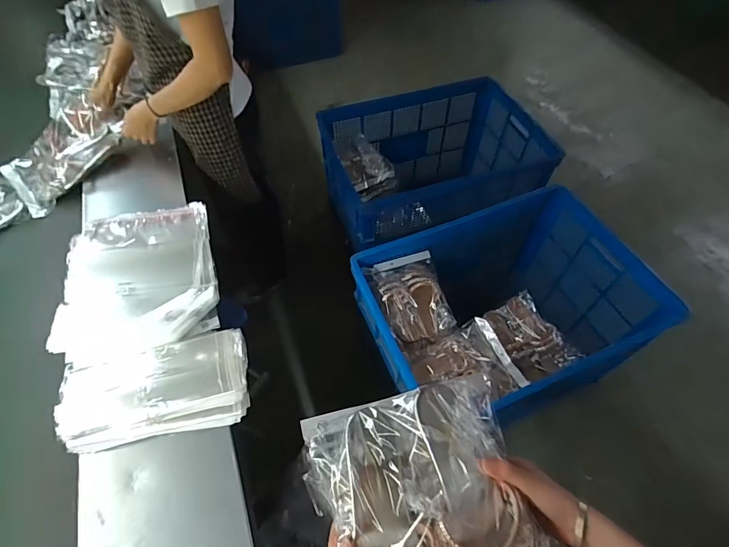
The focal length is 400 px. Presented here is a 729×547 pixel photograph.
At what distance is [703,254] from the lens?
1.825 m

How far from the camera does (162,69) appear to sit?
36.33 inches

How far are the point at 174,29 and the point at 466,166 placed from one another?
154.7 centimetres

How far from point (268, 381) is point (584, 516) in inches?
46.69

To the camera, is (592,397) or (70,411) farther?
(592,397)

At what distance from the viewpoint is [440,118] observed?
6.048ft

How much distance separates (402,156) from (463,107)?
1.158ft

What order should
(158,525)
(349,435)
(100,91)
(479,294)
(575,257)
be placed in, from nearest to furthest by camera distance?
(349,435)
(158,525)
(100,91)
(575,257)
(479,294)

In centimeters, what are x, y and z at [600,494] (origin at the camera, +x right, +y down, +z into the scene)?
(84.4, 79.1, 143.0)

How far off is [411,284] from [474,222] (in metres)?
0.557

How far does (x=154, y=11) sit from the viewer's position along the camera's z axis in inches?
31.95

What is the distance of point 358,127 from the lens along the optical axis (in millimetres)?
1697

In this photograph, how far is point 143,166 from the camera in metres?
1.070

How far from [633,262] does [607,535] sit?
3.338ft

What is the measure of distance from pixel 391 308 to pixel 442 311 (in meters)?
0.152

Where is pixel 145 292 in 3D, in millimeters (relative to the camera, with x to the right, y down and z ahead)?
(-441, 38, 808)

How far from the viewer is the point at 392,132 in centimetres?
178.6

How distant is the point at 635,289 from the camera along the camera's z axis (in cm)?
121.3

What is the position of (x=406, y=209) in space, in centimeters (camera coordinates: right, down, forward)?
(15.7, -23.7, 148.9)

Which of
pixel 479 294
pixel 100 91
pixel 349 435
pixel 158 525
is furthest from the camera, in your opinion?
pixel 479 294

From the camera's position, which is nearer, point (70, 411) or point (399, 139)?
point (70, 411)

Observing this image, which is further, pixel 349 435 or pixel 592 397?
pixel 592 397

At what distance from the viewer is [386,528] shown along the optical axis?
417 millimetres
